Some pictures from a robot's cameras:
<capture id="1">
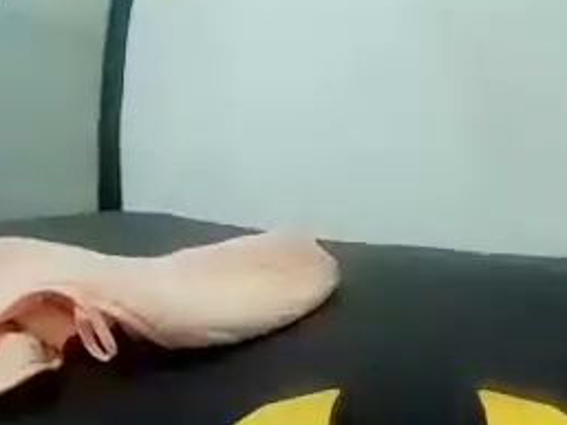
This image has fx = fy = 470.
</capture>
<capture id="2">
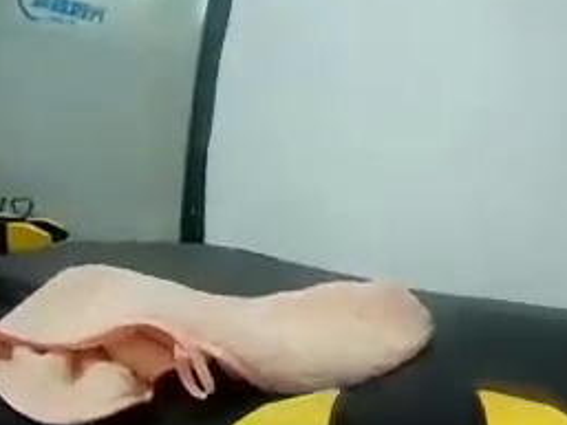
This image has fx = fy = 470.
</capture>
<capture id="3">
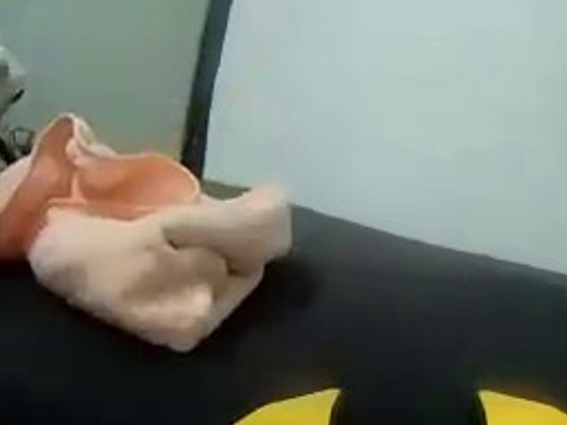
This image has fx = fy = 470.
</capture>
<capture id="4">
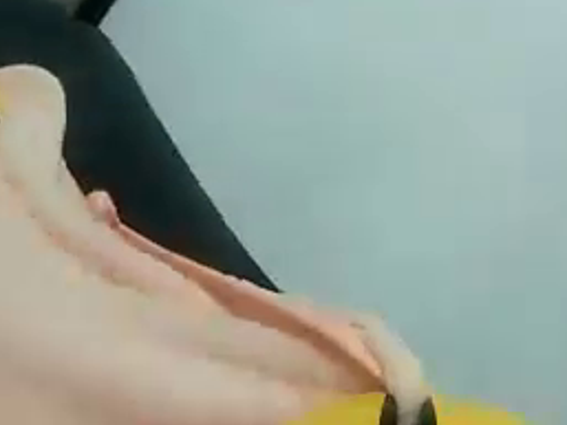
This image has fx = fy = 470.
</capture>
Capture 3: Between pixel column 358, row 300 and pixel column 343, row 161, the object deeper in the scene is pixel column 343, row 161.
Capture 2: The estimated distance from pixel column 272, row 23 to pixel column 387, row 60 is 0.401 m.
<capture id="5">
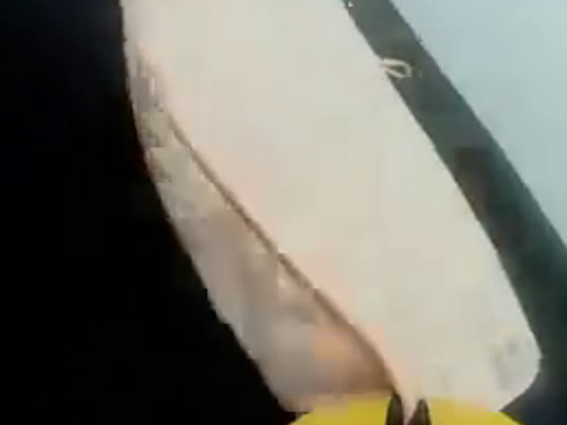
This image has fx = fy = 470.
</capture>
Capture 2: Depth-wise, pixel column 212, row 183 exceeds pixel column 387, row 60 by 0.453 m.
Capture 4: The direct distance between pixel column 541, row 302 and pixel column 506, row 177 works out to 0.161 m.
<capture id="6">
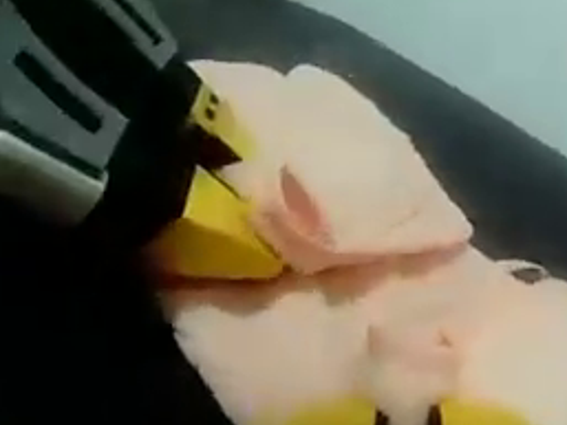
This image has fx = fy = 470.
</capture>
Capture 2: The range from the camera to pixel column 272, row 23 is 1.073 m.
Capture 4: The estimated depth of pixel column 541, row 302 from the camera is 0.483 m.
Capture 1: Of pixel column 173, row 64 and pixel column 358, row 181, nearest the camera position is pixel column 358, row 181.
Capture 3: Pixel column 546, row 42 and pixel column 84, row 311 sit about 0.638 m from each other.
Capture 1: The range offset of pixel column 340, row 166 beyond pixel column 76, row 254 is 0.388 m.
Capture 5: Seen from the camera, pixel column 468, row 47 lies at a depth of 0.603 m.
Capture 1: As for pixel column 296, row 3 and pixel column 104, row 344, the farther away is pixel column 296, row 3.
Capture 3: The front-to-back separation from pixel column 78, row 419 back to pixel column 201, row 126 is 1.077 m.
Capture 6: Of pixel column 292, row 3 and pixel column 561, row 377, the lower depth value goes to pixel column 561, row 377.
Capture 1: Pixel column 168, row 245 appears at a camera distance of 0.675 m.
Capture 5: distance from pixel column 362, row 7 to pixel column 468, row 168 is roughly 0.282 m
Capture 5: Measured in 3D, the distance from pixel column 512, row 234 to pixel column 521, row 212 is 0.063 m.
